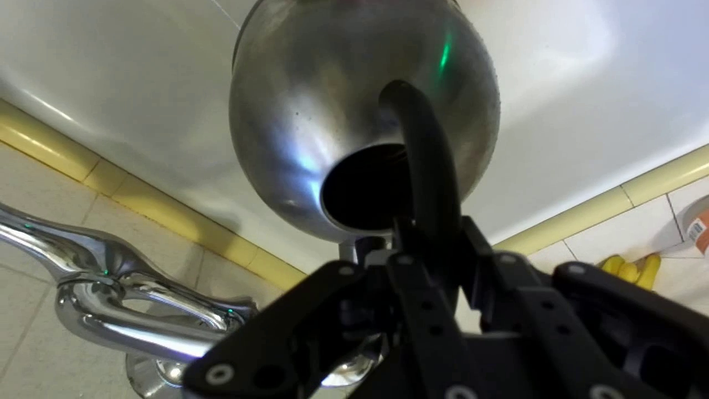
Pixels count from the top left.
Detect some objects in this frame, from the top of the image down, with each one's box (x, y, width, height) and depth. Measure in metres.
- chrome faucet: [0, 203, 374, 194], 0.217 m
- yellow banana: [636, 254, 25, 36], 0.471 m

